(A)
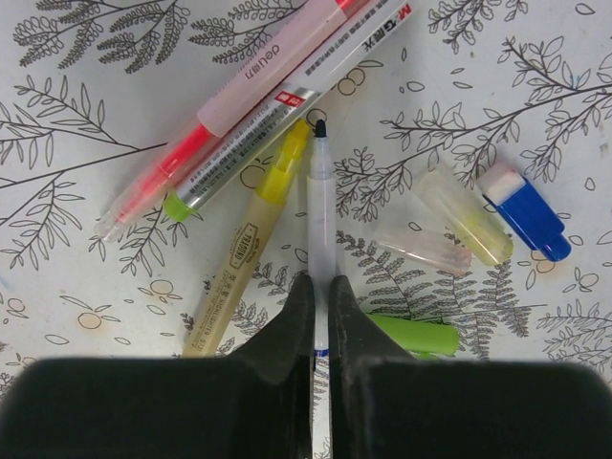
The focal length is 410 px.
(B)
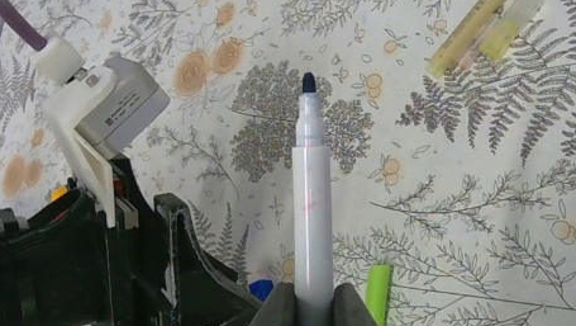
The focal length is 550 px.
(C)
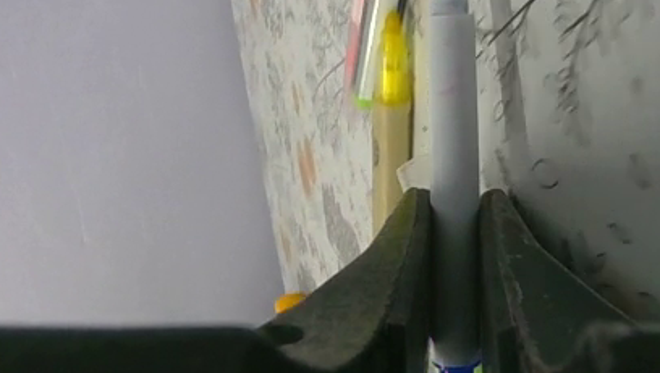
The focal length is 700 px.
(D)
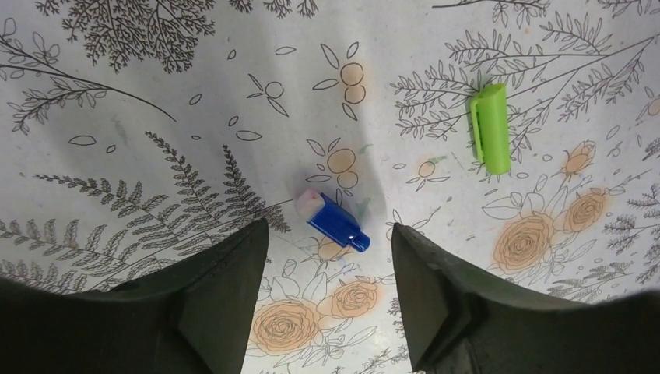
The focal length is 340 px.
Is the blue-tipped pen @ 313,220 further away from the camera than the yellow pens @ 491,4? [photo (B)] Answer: no
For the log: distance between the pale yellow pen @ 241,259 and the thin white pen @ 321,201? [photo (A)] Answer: 35 mm
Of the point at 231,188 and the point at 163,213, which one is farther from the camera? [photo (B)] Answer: the point at 231,188
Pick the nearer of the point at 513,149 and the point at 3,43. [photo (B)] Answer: the point at 513,149
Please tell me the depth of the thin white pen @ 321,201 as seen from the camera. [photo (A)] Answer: 131 mm
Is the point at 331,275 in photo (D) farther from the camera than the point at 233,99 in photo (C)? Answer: no
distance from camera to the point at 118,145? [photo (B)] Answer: 259 mm
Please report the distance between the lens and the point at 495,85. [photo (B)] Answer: 307 mm
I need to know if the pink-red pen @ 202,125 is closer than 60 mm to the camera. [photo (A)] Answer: no
